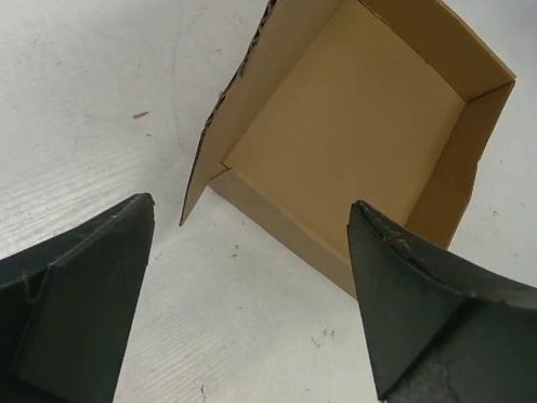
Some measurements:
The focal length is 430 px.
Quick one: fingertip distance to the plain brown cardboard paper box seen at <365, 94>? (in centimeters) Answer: My estimate: 29.8 centimetres.
